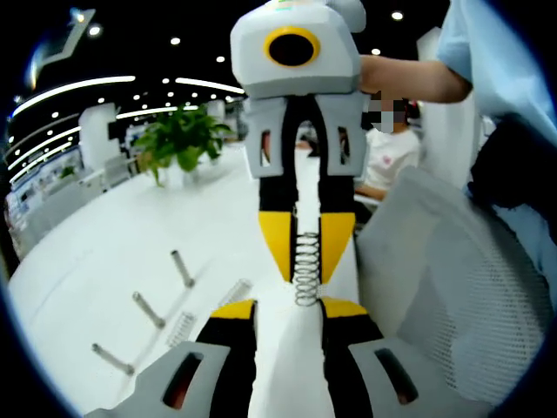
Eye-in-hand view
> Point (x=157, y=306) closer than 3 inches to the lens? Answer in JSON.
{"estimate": false}
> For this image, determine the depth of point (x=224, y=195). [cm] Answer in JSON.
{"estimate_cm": 50.0}
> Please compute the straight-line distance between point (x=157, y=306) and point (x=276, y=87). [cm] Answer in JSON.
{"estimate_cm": 27.3}
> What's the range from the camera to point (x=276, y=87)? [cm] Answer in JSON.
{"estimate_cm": 9.8}
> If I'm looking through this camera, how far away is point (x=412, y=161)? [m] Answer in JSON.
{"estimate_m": 0.693}
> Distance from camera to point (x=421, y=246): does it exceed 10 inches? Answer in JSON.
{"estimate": false}
